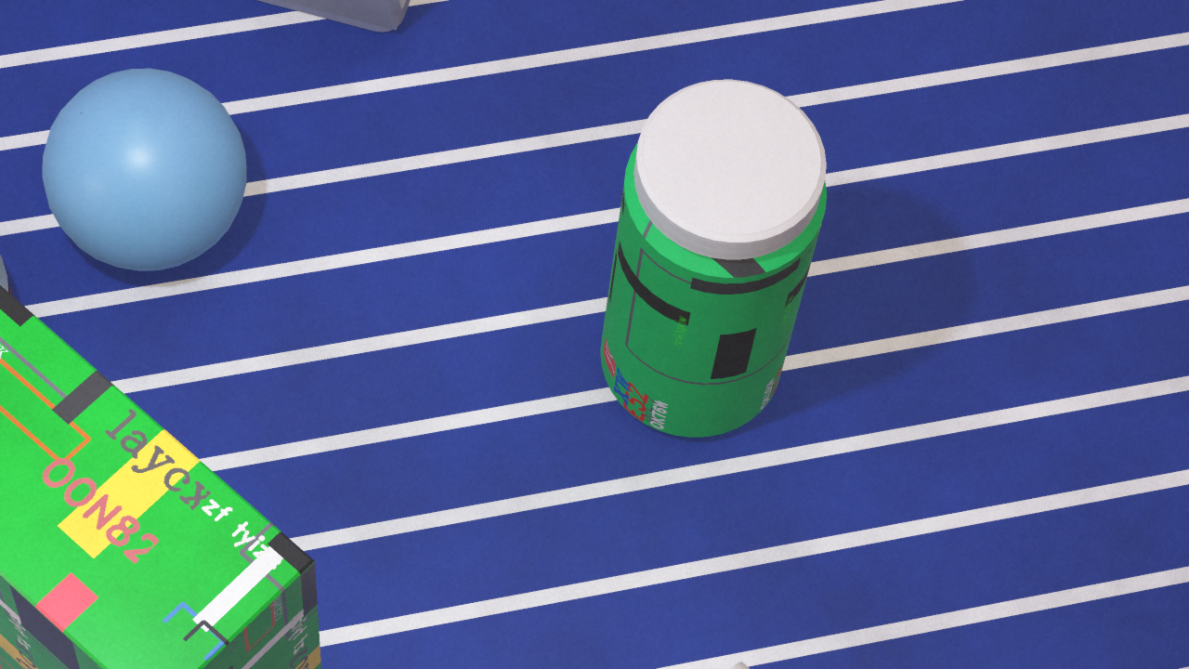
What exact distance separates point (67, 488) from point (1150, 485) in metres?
0.429

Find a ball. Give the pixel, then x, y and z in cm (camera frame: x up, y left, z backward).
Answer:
(144, 169), at (5.6, 15.4, -96.2)

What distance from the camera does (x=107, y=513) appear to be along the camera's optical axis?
739 millimetres

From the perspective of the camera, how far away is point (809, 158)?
0.892 meters

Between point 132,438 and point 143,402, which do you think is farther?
point 143,402

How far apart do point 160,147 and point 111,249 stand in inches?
1.65

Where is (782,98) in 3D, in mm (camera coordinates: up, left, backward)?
(76, -60, -901)

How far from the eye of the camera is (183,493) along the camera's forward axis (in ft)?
2.437

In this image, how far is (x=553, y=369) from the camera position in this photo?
3.319ft

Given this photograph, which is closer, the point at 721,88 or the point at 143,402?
the point at 721,88

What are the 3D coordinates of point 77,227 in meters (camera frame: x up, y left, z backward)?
(0.037, 0.180, -0.977)

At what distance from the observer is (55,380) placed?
2.480 ft

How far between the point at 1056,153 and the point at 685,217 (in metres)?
0.242

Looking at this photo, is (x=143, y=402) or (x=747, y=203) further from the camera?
(x=143, y=402)

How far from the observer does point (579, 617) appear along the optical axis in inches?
38.10

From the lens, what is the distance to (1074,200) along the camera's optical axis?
41.70 inches

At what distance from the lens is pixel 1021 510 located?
39.27 inches

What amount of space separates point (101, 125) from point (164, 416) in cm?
10.6
